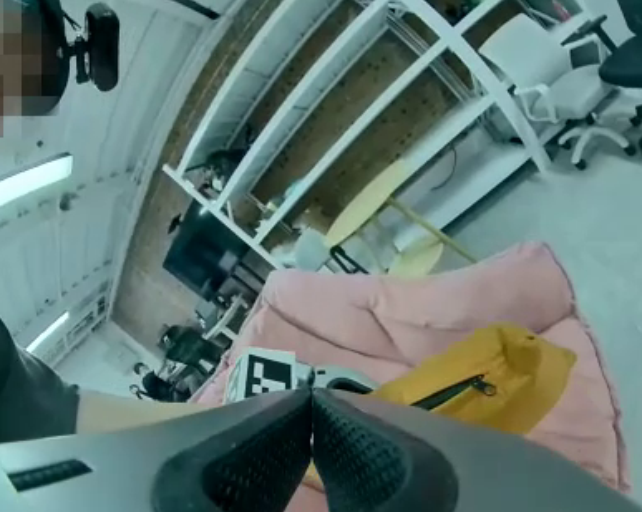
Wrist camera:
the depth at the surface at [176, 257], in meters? 2.527 m
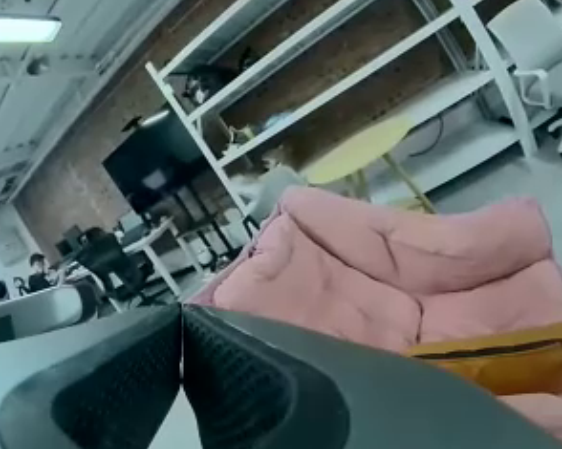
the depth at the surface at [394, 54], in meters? 1.622 m
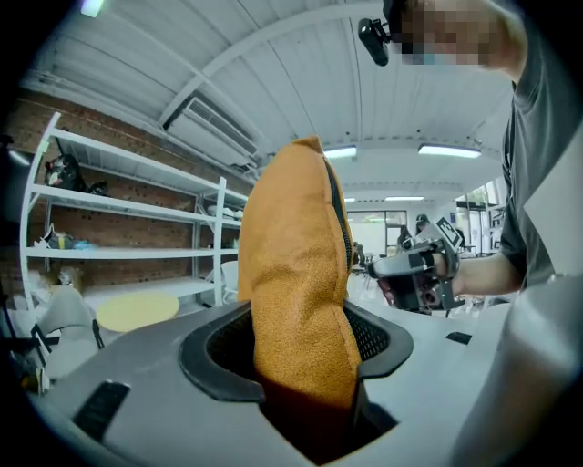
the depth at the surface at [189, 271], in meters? 1.784 m
